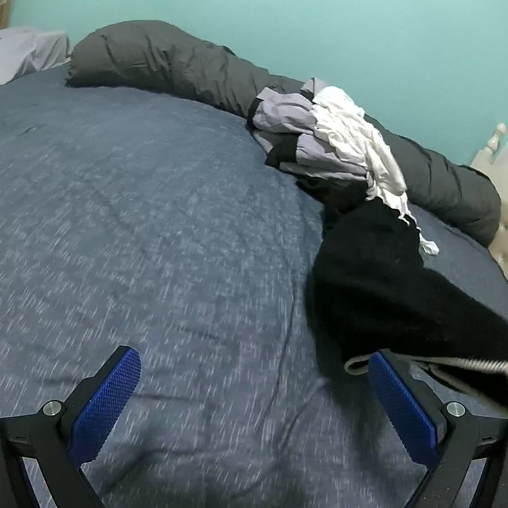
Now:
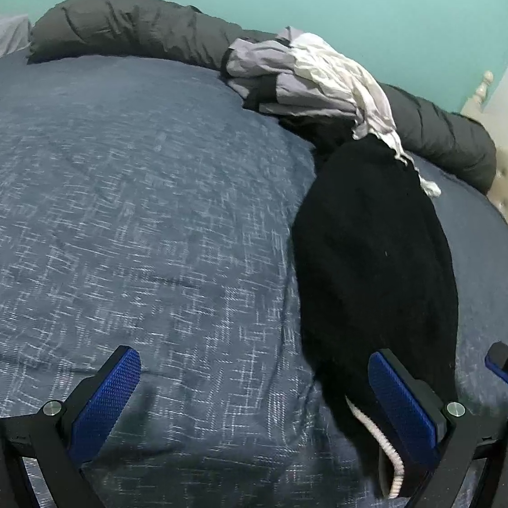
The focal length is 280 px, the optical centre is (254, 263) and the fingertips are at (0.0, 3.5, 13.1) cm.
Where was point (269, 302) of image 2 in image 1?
[271, 355]
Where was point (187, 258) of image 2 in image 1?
[214, 318]
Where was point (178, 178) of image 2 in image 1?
[206, 243]
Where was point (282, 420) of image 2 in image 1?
[271, 440]
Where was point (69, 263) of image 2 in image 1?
[123, 313]
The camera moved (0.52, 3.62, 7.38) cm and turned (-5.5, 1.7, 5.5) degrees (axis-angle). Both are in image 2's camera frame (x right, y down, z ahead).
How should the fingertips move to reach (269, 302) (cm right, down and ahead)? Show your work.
Match in image 1: (271, 355)
Lens distortion: too large to triangulate
Estimated depth ≈ 21.2 cm
Right of the camera = (x - centre x) · depth / focal length = (269 - 254) · 21.2 / 280 = 1.1 cm
Down from the camera = (y - centre y) · depth / focal length = (302 - 263) · 21.2 / 280 = 3.0 cm
From the fingertips = (right, down, depth) - fingertips = (1.1, 3.0, 21.2) - (0.0, 3.5, 13.1) = (1.1, -0.5, 8.1) cm
Is that point where the fingertips would close? no
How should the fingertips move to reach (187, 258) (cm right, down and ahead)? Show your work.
Match in image 1: (214, 318)
Lens distortion: small
Without the rotation = (214, 318) rotated by (5.5, -1.7, -5.5) degrees = (210, 295)
Disparity in y = 295 - 258 = 37 px
Pixels from centre = 295 - 263 = 32 px
Depth = (focal length · move down - pixels from centre · move ahead) / disparity = (280 · 3.62 - 32 · 7.38) / 37 = (1013.6 - 236.16) / 37 = 777.44 / 37 = 21.0 cm
Right of the camera ≈ -5.2 cm
Down from the camera ≈ -0.4 cm
From the fingertips = (right, down, depth) - fingertips = (-5.2, -0.4, 21.0) - (0.0, 3.5, 13.1) = (-5.2, -3.9, 7.9) cm
Is that point where the fingertips would close? no
